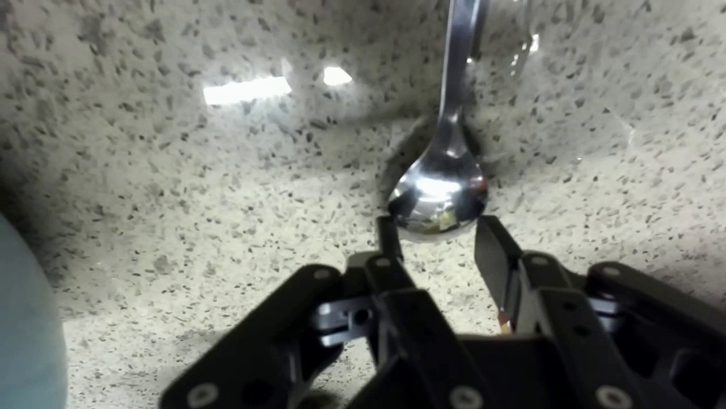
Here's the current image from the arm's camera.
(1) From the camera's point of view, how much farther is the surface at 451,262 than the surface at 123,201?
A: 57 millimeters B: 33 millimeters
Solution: B
